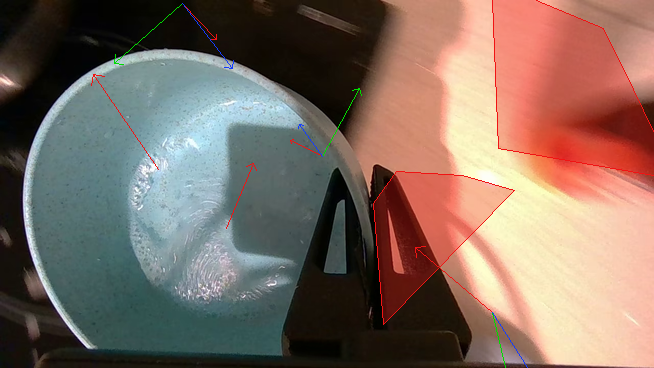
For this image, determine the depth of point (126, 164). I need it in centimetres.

approx. 16.9 cm

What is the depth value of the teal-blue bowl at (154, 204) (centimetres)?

approx. 17.8 cm

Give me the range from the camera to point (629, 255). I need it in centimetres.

approx. 23.0 cm

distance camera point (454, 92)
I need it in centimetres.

approx. 21.6 cm

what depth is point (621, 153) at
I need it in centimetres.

approx. 19.8 cm

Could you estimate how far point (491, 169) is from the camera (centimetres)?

approx. 22.0 cm

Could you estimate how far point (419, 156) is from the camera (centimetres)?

approx. 21.6 cm

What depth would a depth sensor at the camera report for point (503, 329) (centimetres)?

approx. 22.3 cm

